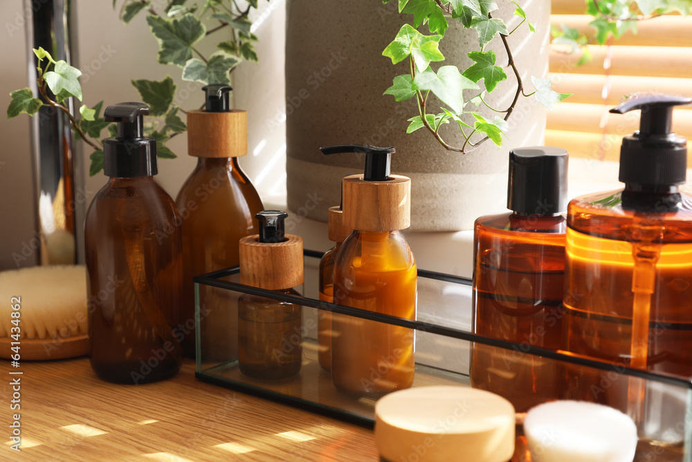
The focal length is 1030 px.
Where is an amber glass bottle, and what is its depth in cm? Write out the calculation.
Pixel: (132, 261)
Edges: (128, 103), (136, 381)
Span in the image = √((136 − 128)² + (381 − 103)²) = 278 px
Physical span ≈ 19.4 cm
Depth = focal length × physical span / span in the image = 1030 × 19.4 / 278 = 71.9 cm
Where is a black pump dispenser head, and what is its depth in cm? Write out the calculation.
Pixel: (129, 143)
Edges: (125, 102), (131, 177)
Span in the image = √((131 − 125)² + (177 − 102)²) = 75 px
Physical span ≈ 5.1 cm
Depth = focal length × physical span / span in the image = 1030 × 5.1 / 75 = 70.0 cm
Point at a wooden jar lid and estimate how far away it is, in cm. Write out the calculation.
Pixel: (271, 262)
Edges: (240, 261), (302, 264)
Span in the image = √((302 − 240)² + (264 − 261)²) = 62 px
Physical span ≈ 4.2 cm
Depth = focal length × physical span / span in the image = 1030 × 4.2 / 62 = 69.8 cm
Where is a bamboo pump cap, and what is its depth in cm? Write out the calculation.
Pixel: (374, 192)
Edges: (356, 145), (390, 231)
Span in the image = √((390 − 356)² + (231 − 145)²) = 92 px
Physical span ≈ 5.8 cm
Depth = focal length × physical span / span in the image = 1030 × 5.8 / 92 = 64.9 cm
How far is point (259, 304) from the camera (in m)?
0.701
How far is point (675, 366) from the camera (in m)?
0.596
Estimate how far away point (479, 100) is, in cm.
71.4
